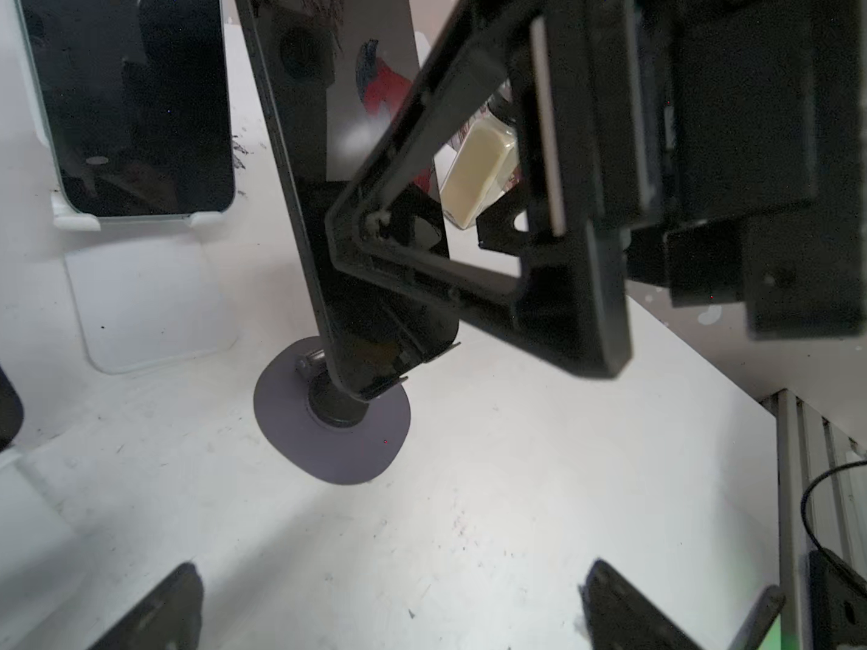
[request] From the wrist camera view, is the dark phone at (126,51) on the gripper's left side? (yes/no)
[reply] yes
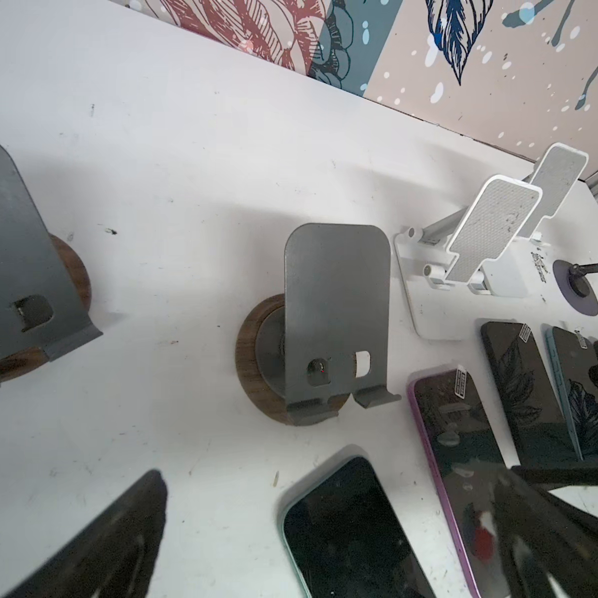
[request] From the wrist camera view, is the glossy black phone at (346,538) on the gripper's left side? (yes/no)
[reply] no
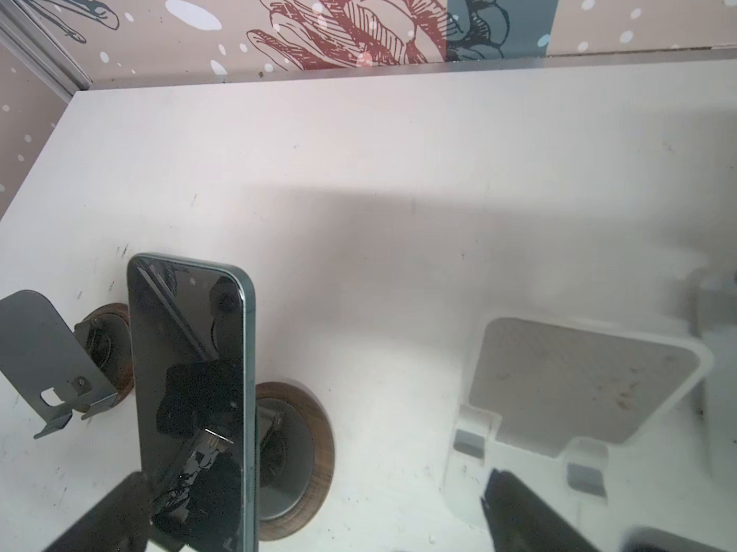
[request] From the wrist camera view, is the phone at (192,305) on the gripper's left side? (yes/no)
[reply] yes
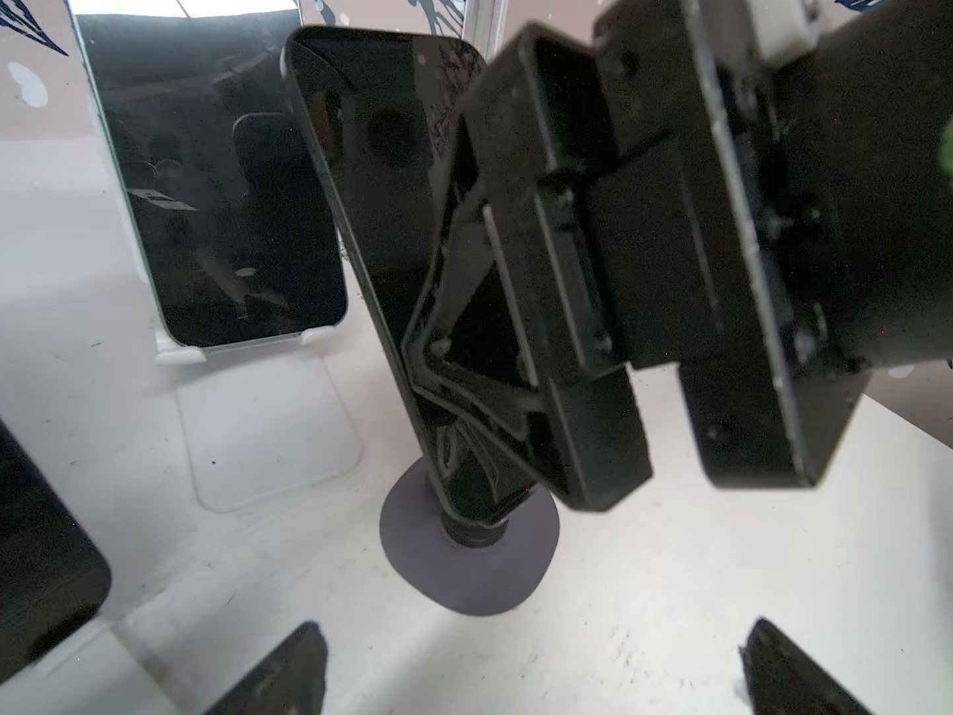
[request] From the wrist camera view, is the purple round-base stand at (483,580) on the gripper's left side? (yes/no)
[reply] yes
